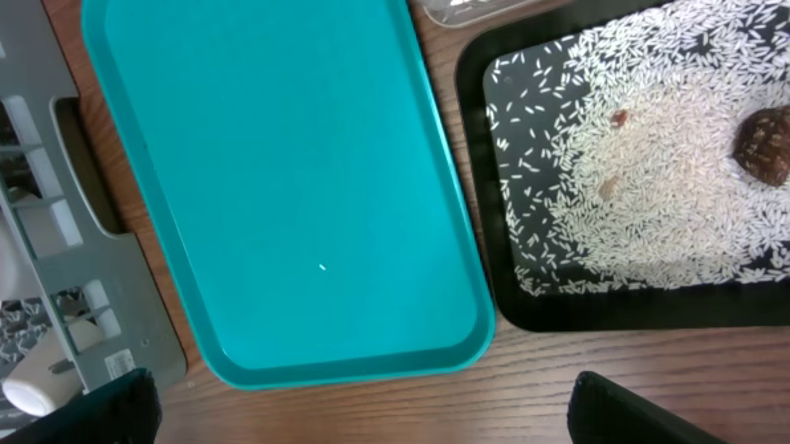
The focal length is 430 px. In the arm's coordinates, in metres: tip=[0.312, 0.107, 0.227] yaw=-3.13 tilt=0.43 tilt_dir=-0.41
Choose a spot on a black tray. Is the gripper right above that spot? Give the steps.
Black tray: at (708, 305)
Where the gripper would land: (491, 210)
Error right in the image ≈ 0.132 m
Error up in the image ≈ -0.048 m
Image right, in the arm's axes = (cos(yaw), sin(yaw)) = (cos(-3.13), sin(-3.13)) = (-1.000, -0.012)
Image up, in the arm's axes = (-sin(yaw), cos(yaw)) = (0.012, -1.000)
Move = error right × image right + error up × image up = 0.132 × (-1.000, -0.012) + (-0.048) × (0.012, -1.000) = (-0.133, 0.046) m
Goal = tip + move = (0.312, 0.107) + (-0.133, 0.046) = (0.179, 0.153) m
Length of the move = √((-0.133)² + 0.046²) = 0.141 m
Lined up (within 0.02 m)? 0.141 ≥ 0.02, so no
